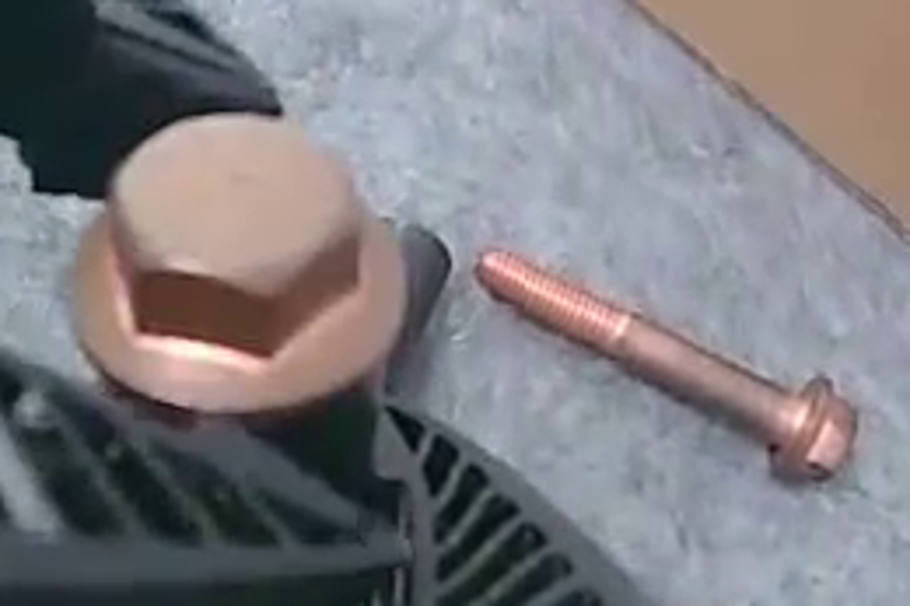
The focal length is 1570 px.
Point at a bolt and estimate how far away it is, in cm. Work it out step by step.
Position in the image: (810, 422)
Edge pixels: (553, 273), (848, 455)
Apparent size = sqrt((848 - 553)^2 + (455 - 273)^2) = 347 px
Real size ≈ 6.2 cm
Distance from the camera = focal length * real size / apparent size = 1570 * 6.2 / 347 = 28.1 cm
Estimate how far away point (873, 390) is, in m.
0.31
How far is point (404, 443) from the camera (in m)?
0.12
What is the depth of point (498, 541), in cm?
10.8
